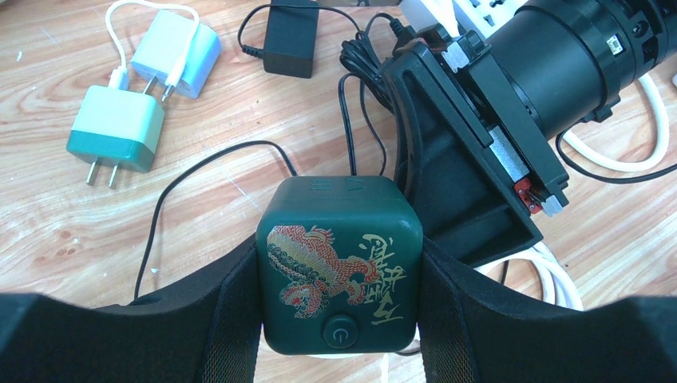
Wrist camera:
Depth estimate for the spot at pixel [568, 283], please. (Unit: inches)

9.6 inches from the camera.

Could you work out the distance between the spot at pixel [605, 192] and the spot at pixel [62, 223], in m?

My estimate is 0.392 metres.

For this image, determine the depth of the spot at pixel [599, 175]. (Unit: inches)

Around 10.8 inches.

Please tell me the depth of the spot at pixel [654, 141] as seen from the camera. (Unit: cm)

Estimated at 29.4 centimetres.

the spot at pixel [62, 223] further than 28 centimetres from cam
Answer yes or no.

No.

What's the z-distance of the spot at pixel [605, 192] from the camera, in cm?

That's 27.6 centimetres.

